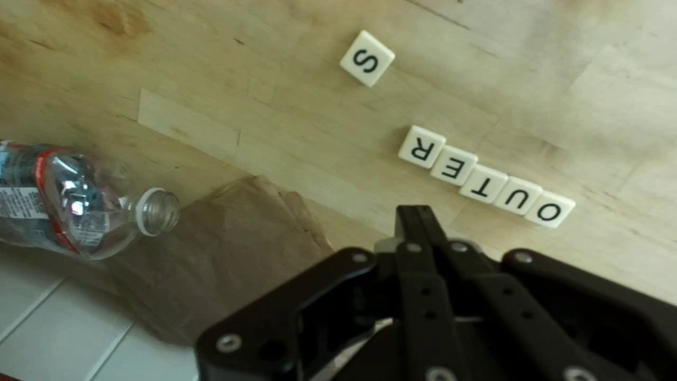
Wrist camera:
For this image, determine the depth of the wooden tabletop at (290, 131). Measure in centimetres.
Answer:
21.1 centimetres
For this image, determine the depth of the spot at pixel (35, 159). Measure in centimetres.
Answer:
20.6 centimetres
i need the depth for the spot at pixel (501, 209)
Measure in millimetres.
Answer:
214 millimetres
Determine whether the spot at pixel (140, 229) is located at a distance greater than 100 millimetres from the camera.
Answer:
Yes
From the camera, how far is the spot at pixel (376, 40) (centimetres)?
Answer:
17.3 centimetres
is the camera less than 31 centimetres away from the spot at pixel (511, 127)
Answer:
Yes
